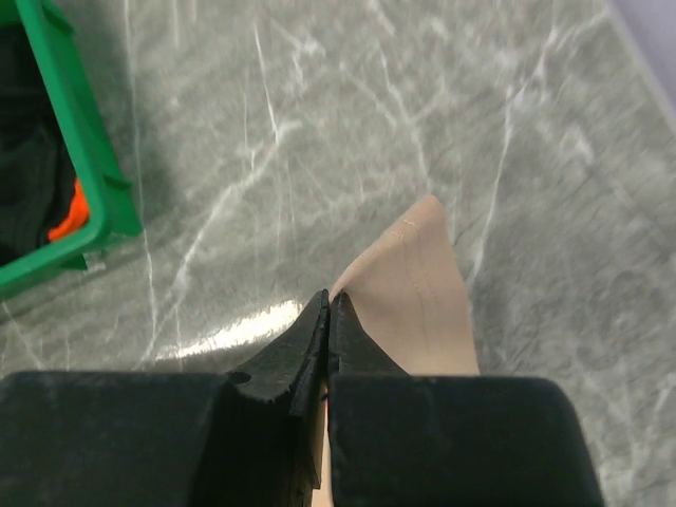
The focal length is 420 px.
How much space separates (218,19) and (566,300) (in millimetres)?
346

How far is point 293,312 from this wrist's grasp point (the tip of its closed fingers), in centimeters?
16.3

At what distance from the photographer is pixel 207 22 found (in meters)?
0.341

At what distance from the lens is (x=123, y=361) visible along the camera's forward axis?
1.054ft

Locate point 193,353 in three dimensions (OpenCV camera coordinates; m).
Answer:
(-0.116, 0.077, 0.314)

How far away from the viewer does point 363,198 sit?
0.307 m

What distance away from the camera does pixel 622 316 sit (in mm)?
274

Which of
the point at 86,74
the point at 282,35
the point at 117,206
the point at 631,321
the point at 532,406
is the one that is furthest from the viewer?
the point at 86,74

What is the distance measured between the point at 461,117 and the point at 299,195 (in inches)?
5.22

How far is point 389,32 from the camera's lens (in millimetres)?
318

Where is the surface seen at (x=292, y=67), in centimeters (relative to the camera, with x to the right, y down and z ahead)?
(-4.3, -14.6, 32.6)

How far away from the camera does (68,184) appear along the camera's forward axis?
322mm

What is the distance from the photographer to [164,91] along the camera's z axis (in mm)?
340

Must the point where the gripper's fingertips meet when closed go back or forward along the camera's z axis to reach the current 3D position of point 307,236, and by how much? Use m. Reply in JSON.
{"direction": "forward", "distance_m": 0.161}

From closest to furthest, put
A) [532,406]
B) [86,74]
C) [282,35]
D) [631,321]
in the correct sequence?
[532,406], [631,321], [282,35], [86,74]

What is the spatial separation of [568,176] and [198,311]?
28.8 cm

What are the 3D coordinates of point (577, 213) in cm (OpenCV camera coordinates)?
(15.9, -2.6, 28.5)

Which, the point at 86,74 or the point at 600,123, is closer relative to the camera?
the point at 600,123

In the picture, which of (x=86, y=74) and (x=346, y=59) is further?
(x=86, y=74)

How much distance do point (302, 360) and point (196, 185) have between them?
0.276 m

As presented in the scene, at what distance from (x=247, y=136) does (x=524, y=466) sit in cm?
32.7

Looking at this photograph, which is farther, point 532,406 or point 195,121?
point 195,121

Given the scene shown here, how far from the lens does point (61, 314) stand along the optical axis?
0.333 m

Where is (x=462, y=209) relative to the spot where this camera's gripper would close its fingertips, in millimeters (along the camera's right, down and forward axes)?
(88, -48, 147)

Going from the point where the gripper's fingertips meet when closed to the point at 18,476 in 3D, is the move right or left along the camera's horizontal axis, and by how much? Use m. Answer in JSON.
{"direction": "left", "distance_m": 0.018}

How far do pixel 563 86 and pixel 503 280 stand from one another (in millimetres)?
147

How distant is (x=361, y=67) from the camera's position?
0.318 meters
